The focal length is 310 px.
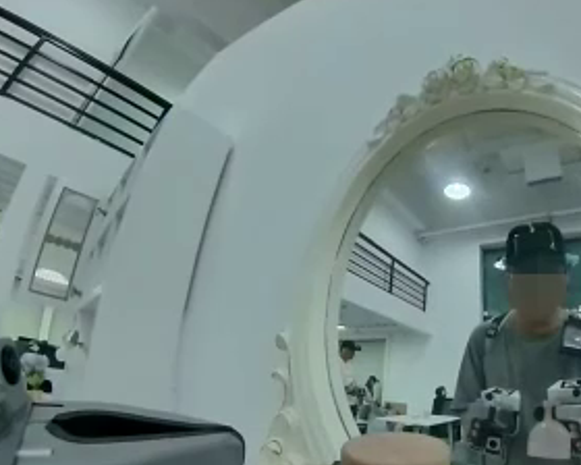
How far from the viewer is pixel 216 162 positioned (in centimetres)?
117.8

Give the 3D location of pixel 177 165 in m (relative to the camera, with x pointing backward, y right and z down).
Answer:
(-1.081, -0.371, -0.223)

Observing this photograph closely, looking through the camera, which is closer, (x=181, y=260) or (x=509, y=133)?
(x=509, y=133)

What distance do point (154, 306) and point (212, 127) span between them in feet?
2.138

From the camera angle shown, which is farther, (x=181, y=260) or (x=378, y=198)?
(x=181, y=260)

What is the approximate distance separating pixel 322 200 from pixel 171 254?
58.0 cm

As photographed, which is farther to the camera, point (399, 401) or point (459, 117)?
point (459, 117)

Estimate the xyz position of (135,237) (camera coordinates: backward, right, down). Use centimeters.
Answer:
(-94.0, -45.0, 0.2)

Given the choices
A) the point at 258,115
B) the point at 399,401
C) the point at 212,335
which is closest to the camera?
the point at 399,401

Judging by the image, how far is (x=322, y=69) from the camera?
36.36 inches

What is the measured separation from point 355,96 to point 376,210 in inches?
12.86

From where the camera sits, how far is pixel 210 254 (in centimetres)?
97.8

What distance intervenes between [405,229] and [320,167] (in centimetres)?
27.7

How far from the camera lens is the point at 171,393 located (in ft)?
2.834

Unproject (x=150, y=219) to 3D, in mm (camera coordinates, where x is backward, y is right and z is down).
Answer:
(-984, -421, -50)

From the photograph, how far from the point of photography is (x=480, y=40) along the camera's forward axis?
0.486m

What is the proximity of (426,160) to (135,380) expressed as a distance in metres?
0.901

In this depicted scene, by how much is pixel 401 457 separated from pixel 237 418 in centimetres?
62.2

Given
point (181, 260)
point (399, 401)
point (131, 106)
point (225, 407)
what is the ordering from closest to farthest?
point (399, 401) → point (225, 407) → point (181, 260) → point (131, 106)

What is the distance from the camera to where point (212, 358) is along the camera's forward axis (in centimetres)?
75.5

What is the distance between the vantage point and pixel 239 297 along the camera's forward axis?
0.747 meters

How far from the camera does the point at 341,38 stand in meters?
0.948

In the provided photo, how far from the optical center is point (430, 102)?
1.543 feet
